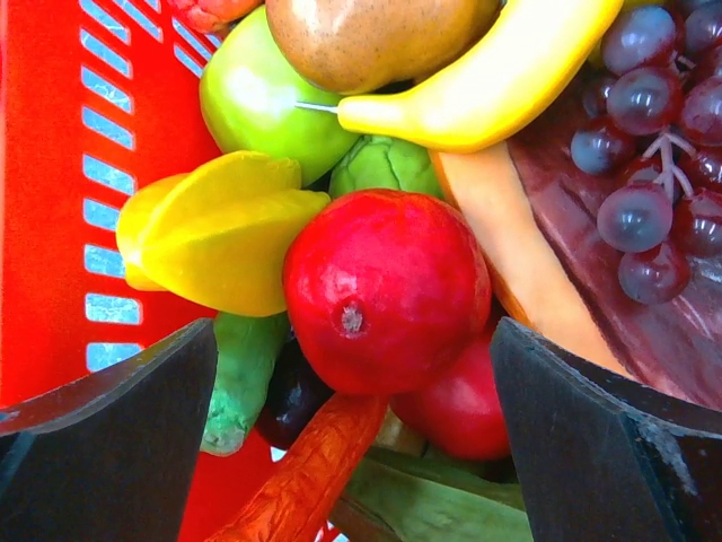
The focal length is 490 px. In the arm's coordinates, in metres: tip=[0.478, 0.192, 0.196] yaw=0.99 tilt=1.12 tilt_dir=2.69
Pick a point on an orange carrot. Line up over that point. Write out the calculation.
Orange carrot: at (282, 516)
Going straight down, the gripper lands at: (353, 327)
Error right in the picture ≈ -0.026 m
Error up in the picture ≈ -0.058 m
Picture right, in the arm's axes = (cos(yaw), sin(yaw)) = (cos(0.99), sin(0.99)) = (0.549, 0.836)
Picture up, in the arm's axes = (-sin(yaw), cos(yaw)) = (-0.836, 0.549)
Move = error right × picture right + error up × picture up = -0.026 × (0.549, 0.836) + (-0.058) × (-0.836, 0.549) = (0.034, -0.054) m
Target = tip + move = (0.478, 0.192) + (0.034, -0.054) = (0.512, 0.138) m
Length of the move = √(0.034² + (-0.054)²) = 0.064 m
Lined up before moving (within 0.02 m)? 0.064 ≥ 0.02, so no
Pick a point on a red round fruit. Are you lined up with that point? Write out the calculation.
Red round fruit: at (386, 268)
Going straight down, the gripper lands at: (353, 327)
Error right in the picture ≈ 0.012 m
Error up in the picture ≈ 0.016 m
Picture right, in the arm's axes = (cos(yaw), sin(yaw)) = (cos(0.99), sin(0.99)) = (0.549, 0.836)
Picture up, in the arm's axes = (-sin(yaw), cos(yaw)) = (-0.836, 0.549)
Move = error right × picture right + error up × picture up = 0.012 × (0.549, 0.836) + 0.016 × (-0.836, 0.549) = (-0.007, 0.019) m
Target = tip + move = (0.478, 0.192) + (-0.007, 0.019) = (0.471, 0.211) m
Length of the move = √((-0.007)² + 0.019²) = 0.02025 m
Lined up (within 0.02 m)? 0.02025 ≥ 0.02, so no
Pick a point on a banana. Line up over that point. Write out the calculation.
Banana: at (478, 101)
Going straight down, the gripper lands at: (353, 327)
Error right in the picture ≈ 0.041 m
Error up in the picture ≈ 0.075 m
Picture right, in the arm's axes = (cos(yaw), sin(yaw)) = (cos(0.99), sin(0.99)) = (0.549, 0.836)
Picture up, in the arm's axes = (-sin(yaw), cos(yaw)) = (-0.836, 0.549)
Move = error right × picture right + error up × picture up = 0.041 × (0.549, 0.836) + 0.075 × (-0.836, 0.549) = (-0.040, 0.075) m
Target = tip + move = (0.478, 0.192) + (-0.040, 0.075) = (0.438, 0.267) m
Length of the move = √((-0.040)² + 0.075²) = 0.085 m
Lined up before moving (within 0.02 m)? 0.085 ≥ 0.02, so no
